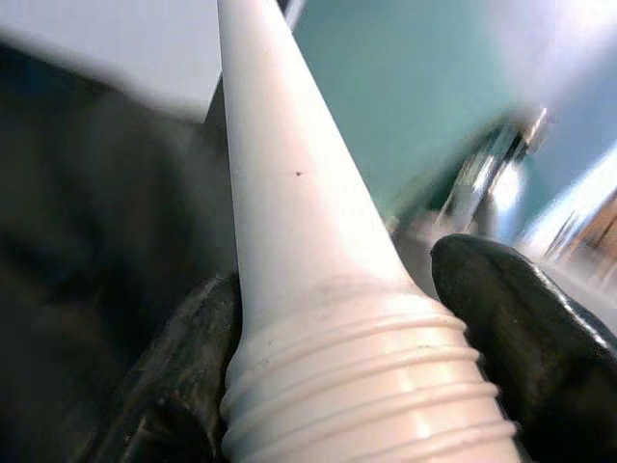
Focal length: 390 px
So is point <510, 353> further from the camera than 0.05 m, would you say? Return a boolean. True
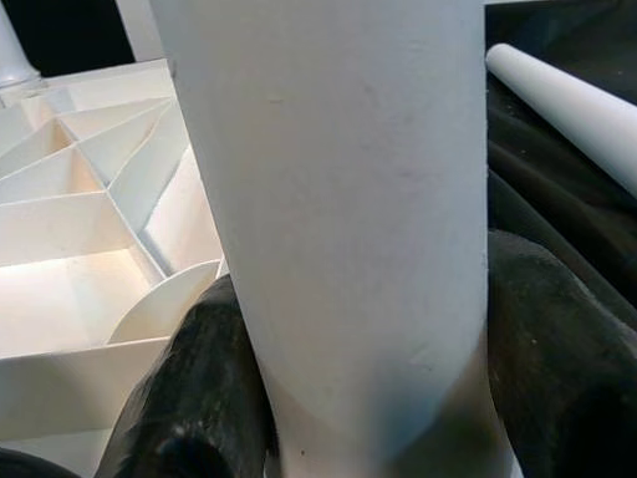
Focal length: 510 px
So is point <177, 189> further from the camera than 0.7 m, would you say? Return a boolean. False
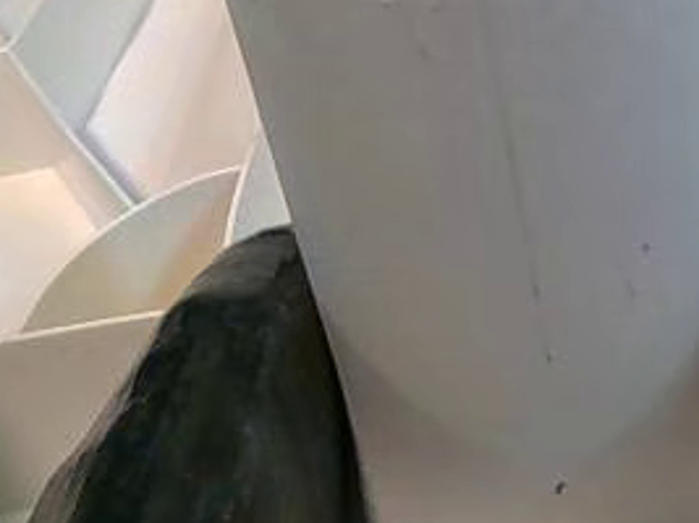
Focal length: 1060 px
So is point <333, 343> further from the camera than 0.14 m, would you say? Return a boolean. False
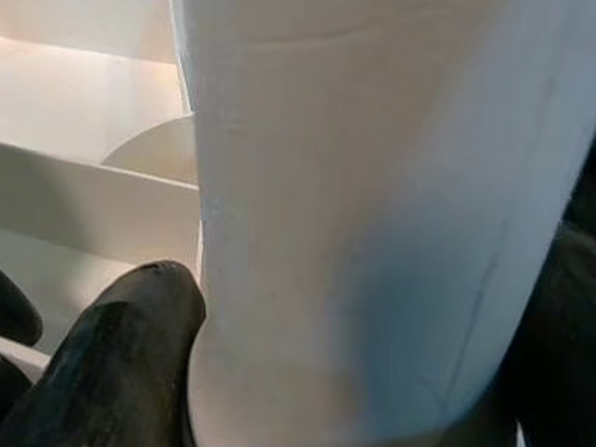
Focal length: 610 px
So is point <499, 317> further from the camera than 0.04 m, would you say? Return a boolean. True
